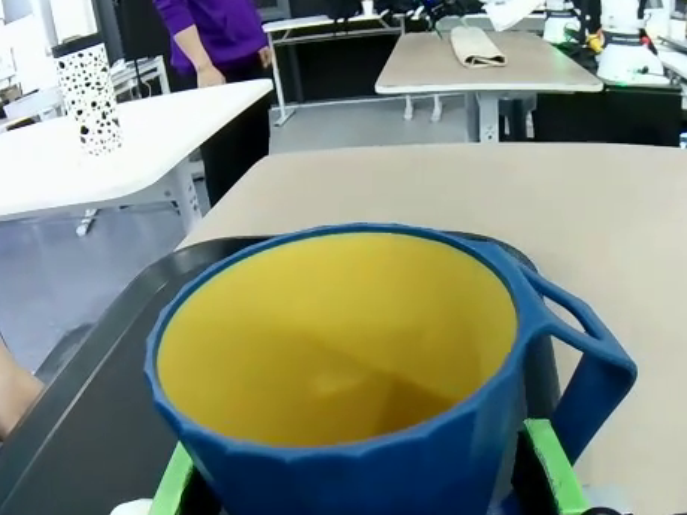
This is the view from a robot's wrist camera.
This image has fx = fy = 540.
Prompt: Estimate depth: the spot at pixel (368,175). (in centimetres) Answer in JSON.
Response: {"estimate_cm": 51.4}

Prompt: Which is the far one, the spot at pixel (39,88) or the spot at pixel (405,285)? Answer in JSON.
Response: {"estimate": "spot at pixel (39,88)"}

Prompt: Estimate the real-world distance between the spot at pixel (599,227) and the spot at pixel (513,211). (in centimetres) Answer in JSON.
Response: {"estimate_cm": 7.1}

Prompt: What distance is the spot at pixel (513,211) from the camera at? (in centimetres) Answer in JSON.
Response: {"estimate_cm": 41.3}

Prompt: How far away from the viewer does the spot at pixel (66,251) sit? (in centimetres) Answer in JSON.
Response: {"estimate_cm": 263.6}

